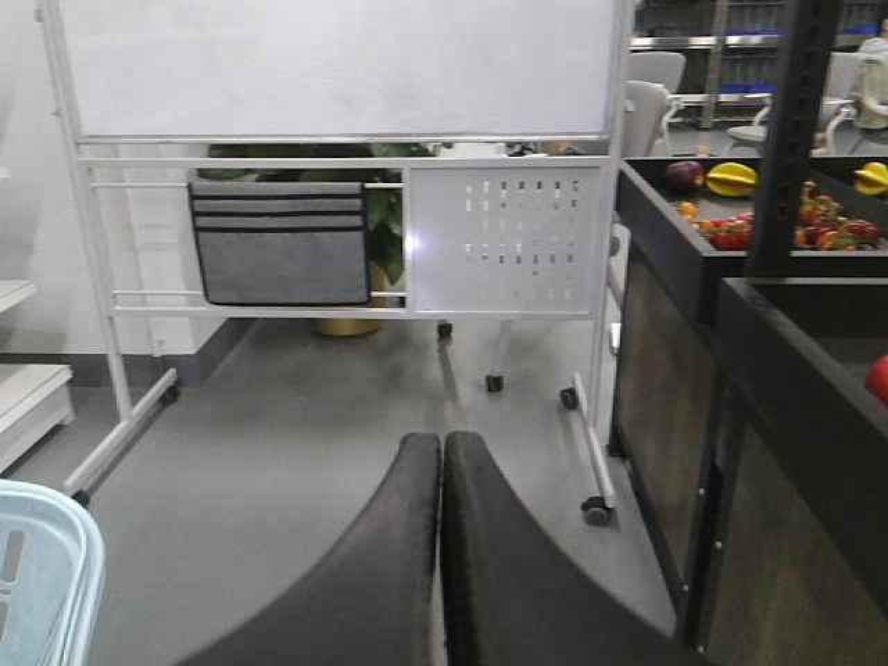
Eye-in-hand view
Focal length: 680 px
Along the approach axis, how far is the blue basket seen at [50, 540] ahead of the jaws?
~20.9 cm
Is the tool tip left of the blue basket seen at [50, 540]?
no
